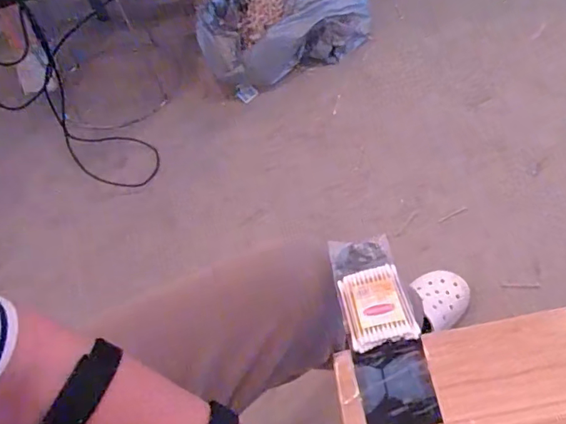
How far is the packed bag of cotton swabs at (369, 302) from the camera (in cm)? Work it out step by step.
Edge pixels: (336, 241), (363, 354)
Real size ≈ 11.1 cm
Size in the image = √((363 - 336)² + (354 - 241)²) = 116 px
Focal length ≈ 470 px
Depth = focal length × real size / size in the image = 470 × 11.1 / 116 = 45.0 cm
